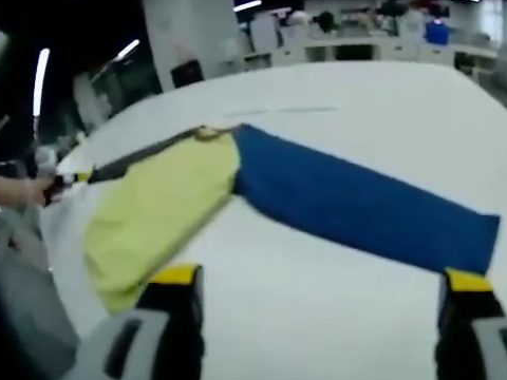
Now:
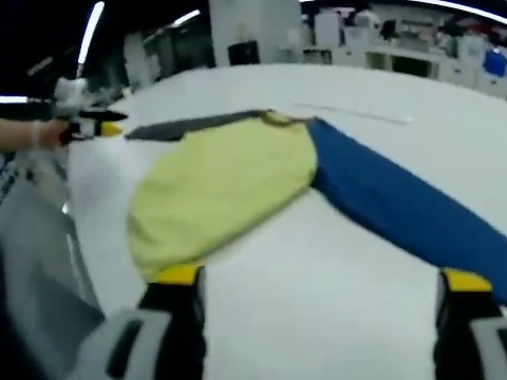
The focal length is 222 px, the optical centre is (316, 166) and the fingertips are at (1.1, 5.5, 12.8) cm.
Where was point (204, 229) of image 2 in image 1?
[143, 253]
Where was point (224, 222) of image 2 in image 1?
[159, 243]
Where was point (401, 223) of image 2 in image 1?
[326, 212]
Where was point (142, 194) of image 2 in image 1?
[93, 232]
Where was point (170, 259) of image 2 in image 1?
[119, 286]
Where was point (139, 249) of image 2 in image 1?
[95, 281]
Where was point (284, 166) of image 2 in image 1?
[209, 178]
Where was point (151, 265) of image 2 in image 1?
[105, 294]
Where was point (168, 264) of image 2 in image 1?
[119, 290]
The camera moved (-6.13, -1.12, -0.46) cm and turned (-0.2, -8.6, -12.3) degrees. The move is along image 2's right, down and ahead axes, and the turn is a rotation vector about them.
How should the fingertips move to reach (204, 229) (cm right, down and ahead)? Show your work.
Match in image 1: (143, 253)
Lens distortion: too large to triangulate
Estimated depth ≈ 21.7 cm
Right of the camera ≈ -12.5 cm
Down from the camera ≈ 7.0 cm
Offset = (right, down, depth) − fingertips = (-12.5, 7.0, 21.7) − (1.1, 5.5, 12.8) = (-13.6, 1.5, 8.9) cm
Between the fingers? no
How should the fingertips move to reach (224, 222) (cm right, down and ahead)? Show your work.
Match in image 1: (159, 243)
Lens distortion: too large to triangulate
Estimated depth ≈ 22.7 cm
Right of the camera ≈ -10.3 cm
Down from the camera ≈ 6.2 cm
Offset = (right, down, depth) − fingertips = (-10.3, 6.2, 22.7) − (1.1, 5.5, 12.8) = (-11.4, 0.7, 9.9) cm
Between the fingers? no
